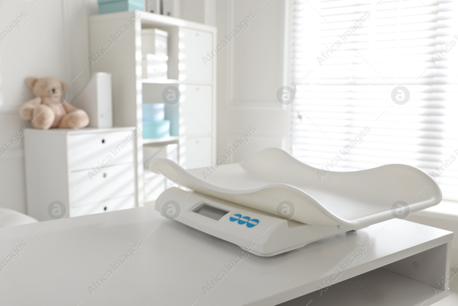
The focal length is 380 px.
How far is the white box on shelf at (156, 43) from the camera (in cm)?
260.9
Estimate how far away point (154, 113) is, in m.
2.674
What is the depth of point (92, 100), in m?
2.422
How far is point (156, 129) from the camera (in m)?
2.643
